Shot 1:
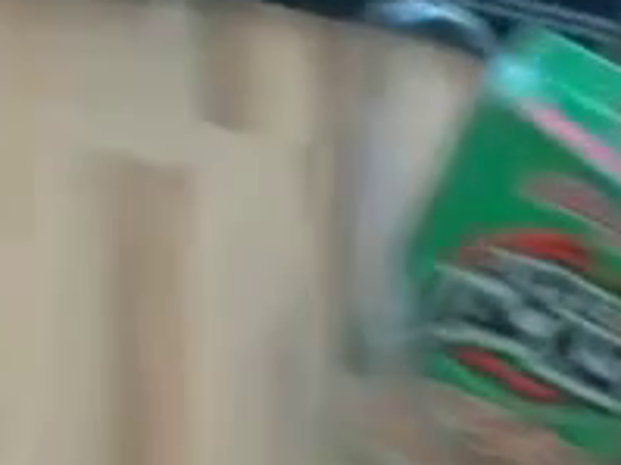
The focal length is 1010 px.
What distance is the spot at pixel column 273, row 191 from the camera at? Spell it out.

three hundred eighty-three millimetres

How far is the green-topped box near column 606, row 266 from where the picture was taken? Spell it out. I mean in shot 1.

two hundred thirty-nine millimetres

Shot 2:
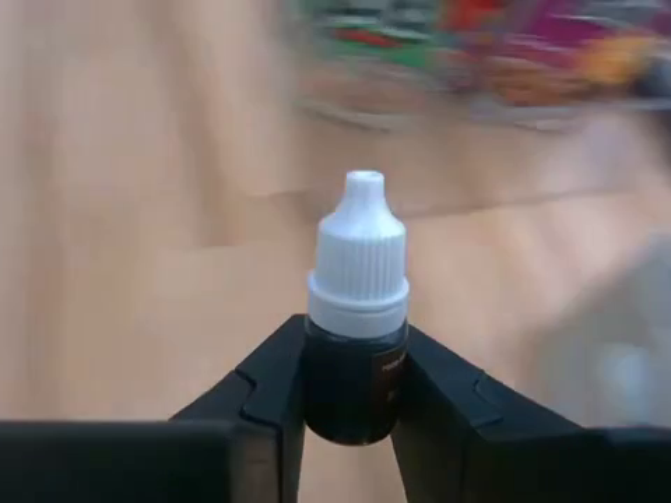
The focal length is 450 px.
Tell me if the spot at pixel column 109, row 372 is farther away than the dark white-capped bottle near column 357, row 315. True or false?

true

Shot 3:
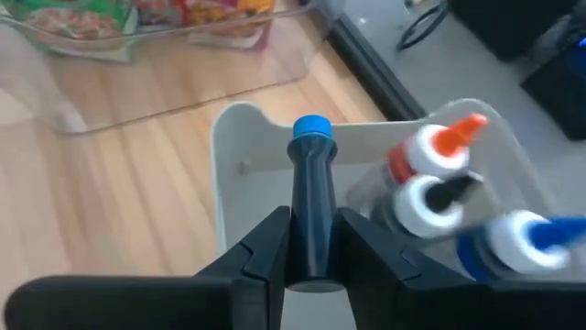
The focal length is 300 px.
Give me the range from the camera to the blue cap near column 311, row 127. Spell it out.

one hundred sixteen millimetres

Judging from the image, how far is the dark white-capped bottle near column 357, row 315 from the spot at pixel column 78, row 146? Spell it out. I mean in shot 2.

two hundred nineteen millimetres

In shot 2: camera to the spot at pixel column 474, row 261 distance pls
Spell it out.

two hundred forty-one millimetres

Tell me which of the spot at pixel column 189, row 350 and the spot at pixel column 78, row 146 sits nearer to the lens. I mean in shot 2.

the spot at pixel column 189, row 350

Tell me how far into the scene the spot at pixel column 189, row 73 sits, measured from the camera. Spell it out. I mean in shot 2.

two hundred seventy-one millimetres

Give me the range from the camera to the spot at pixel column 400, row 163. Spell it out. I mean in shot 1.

four hundred twenty-one millimetres

